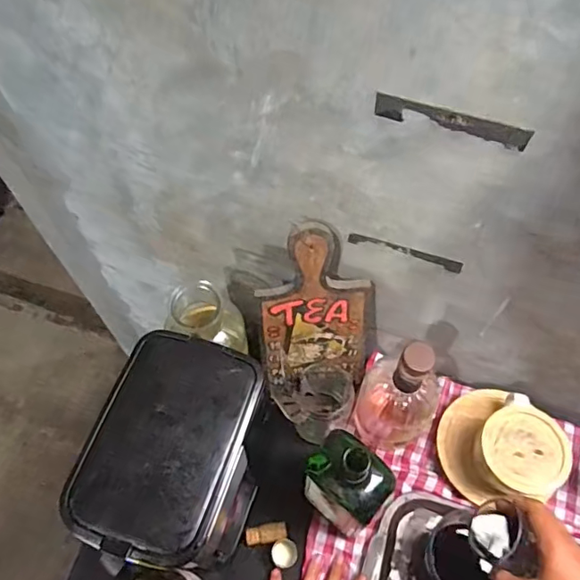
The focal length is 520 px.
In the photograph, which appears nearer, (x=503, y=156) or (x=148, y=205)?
(x=503, y=156)

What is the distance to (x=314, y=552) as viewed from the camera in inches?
25.58

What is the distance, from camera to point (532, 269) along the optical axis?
522mm

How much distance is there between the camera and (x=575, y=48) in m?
0.333

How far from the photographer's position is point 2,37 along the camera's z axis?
1.624ft

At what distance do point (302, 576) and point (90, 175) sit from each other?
1.838ft

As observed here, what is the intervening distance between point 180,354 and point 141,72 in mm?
267

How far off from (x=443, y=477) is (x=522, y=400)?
143 mm

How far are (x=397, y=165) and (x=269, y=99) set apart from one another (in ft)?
0.415

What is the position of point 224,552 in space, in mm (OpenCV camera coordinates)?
(-78, 311, 618)

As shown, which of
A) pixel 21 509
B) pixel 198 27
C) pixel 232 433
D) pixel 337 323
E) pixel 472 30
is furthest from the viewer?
pixel 21 509

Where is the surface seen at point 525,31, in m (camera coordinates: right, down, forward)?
(0.150, -0.165, 0.334)

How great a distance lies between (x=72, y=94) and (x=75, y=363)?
1.242m

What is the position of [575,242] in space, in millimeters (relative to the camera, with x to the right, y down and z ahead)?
(255, -43, 467)

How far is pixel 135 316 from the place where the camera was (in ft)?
3.369

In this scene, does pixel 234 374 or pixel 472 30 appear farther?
pixel 234 374

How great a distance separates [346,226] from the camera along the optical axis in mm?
560

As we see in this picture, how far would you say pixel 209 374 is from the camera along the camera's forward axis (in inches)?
19.85

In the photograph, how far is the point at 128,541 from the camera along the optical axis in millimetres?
435

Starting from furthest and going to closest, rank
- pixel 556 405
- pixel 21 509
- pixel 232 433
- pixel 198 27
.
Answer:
pixel 21 509 > pixel 556 405 > pixel 232 433 > pixel 198 27

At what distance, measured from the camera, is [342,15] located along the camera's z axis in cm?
37.0

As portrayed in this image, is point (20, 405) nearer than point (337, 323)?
No

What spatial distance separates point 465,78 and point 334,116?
11.4 centimetres
